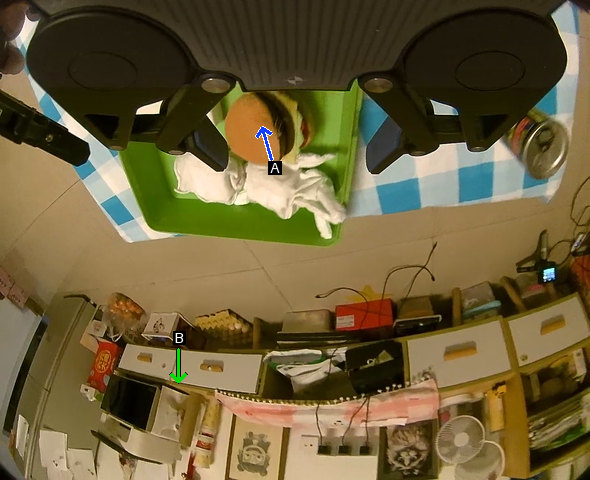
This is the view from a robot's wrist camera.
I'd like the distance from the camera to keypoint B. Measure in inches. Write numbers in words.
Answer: forty inches
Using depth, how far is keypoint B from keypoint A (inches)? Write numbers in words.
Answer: forty-eight inches
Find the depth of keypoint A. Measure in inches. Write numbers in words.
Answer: eight inches
